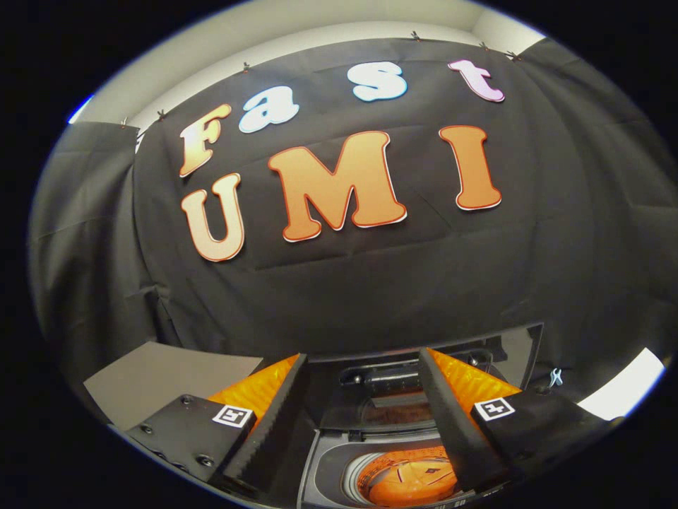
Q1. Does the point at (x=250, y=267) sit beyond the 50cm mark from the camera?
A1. Yep.

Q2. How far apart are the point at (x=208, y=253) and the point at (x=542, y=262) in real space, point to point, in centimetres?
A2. Estimated: 121.4cm.

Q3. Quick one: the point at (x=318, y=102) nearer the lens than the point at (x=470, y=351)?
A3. Nope.

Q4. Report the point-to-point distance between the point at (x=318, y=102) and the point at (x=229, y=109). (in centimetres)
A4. Close to 40.2cm.

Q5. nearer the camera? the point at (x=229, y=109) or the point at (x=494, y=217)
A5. Should be the point at (x=494, y=217).

